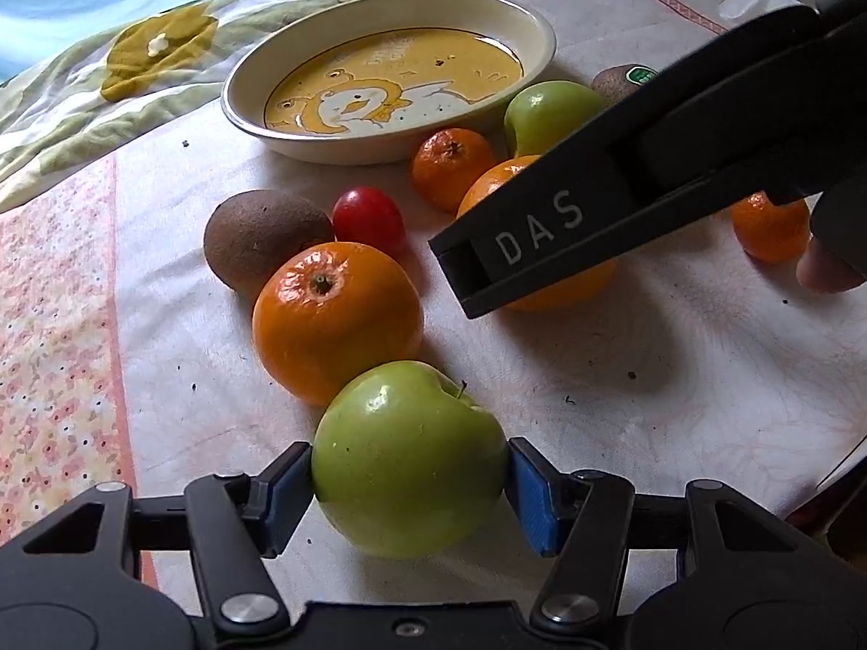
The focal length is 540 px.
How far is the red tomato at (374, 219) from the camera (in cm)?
22.7
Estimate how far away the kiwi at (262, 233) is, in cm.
22.7
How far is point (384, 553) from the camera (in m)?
0.135
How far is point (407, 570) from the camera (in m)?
0.159
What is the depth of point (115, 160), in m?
0.345
